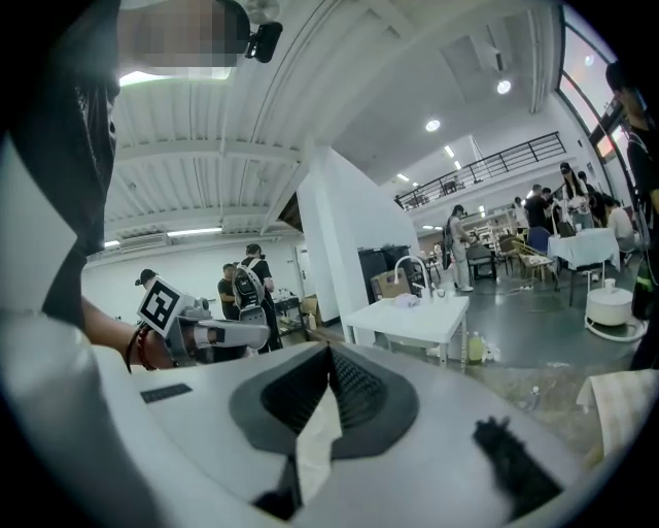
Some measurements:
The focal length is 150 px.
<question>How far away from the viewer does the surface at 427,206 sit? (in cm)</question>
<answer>570.1 cm</answer>
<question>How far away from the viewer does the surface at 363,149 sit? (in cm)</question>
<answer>555.8 cm</answer>
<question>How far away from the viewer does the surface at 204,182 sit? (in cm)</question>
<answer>186.3 cm</answer>
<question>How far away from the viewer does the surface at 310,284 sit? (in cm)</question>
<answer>491.7 cm</answer>
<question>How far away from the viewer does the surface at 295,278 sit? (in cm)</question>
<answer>481.1 cm</answer>
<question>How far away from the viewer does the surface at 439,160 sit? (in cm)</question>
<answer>541.2 cm</answer>
